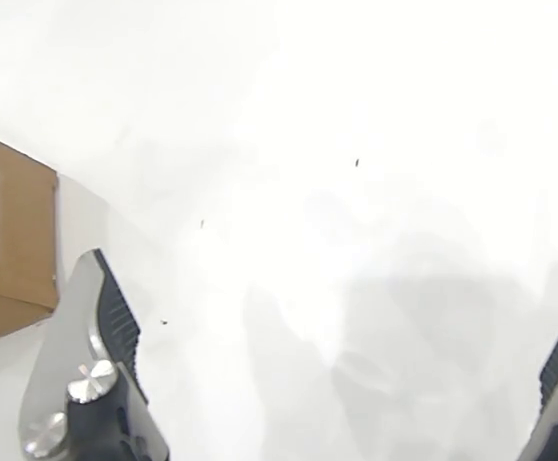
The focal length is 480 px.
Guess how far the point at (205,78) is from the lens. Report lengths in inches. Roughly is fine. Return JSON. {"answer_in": 10}
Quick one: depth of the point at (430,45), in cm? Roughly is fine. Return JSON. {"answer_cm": 22}
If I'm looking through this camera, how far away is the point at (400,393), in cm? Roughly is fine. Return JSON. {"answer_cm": 18}
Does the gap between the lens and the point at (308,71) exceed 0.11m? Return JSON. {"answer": true}
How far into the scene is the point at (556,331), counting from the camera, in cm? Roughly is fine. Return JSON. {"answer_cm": 16}
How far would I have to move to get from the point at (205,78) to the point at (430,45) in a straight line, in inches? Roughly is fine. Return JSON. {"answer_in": 5}
